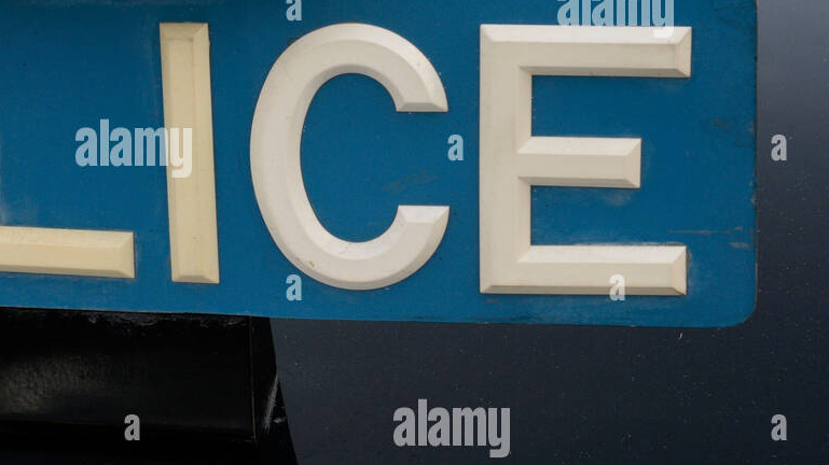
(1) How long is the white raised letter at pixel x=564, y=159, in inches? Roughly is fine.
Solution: 3
